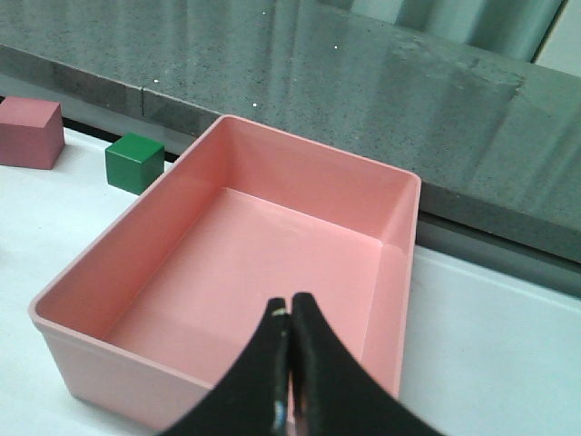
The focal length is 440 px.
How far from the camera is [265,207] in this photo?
548mm

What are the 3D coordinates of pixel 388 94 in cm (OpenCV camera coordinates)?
(14.5, -17.3, 67.9)

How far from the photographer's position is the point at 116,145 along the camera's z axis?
1.705 feet

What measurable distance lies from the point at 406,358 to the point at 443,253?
0.171m

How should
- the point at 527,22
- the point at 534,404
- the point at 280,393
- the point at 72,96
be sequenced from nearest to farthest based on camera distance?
the point at 280,393 → the point at 534,404 → the point at 72,96 → the point at 527,22

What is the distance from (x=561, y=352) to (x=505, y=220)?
14.4cm

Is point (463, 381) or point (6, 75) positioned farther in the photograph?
point (6, 75)

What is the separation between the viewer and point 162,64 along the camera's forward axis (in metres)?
0.606

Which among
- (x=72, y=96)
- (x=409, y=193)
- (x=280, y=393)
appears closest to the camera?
(x=280, y=393)

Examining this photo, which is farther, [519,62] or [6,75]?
[519,62]

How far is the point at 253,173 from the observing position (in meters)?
0.538

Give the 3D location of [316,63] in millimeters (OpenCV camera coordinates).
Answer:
(36, -236, 722)

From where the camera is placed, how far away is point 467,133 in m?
0.615

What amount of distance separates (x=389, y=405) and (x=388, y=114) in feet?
1.920

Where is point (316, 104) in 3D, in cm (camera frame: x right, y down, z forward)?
(3.0, -14.0, 60.1)

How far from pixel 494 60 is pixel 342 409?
969 millimetres

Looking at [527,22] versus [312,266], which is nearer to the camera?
[312,266]

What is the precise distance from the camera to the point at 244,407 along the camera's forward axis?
0.223ft

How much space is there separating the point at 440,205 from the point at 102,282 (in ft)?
1.170

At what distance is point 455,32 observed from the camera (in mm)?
907

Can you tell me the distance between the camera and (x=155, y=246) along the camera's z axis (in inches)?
16.71

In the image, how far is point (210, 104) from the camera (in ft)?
1.775

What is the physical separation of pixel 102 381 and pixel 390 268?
10.47 inches
